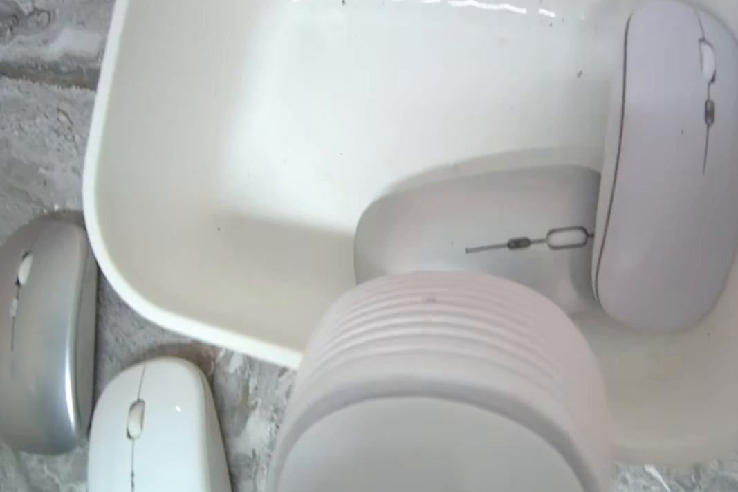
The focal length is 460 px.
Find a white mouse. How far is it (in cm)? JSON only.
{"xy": [674, 192], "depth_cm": 16.3}
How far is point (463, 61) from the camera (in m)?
0.21
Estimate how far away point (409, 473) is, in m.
0.07
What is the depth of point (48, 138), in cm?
25.8
